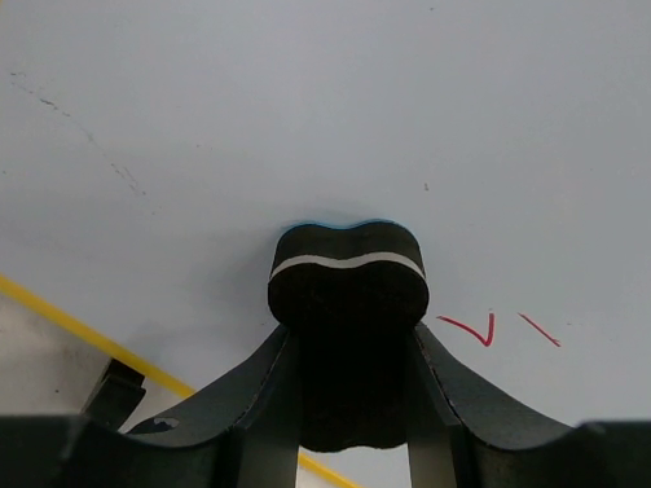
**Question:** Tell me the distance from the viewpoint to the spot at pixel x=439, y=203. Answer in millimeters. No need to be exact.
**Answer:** 132 millimeters

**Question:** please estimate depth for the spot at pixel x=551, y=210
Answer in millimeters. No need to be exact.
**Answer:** 132 millimeters

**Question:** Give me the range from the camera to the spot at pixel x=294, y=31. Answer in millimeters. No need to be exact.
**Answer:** 126 millimeters

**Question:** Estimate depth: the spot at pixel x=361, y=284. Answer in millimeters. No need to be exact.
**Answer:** 122 millimeters

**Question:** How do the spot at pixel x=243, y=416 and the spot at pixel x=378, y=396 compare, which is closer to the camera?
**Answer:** the spot at pixel x=243, y=416

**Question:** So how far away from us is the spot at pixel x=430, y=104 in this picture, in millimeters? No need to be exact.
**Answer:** 122 millimeters

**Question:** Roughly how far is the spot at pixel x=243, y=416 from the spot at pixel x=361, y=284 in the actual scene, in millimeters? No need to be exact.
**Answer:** 52 millimeters

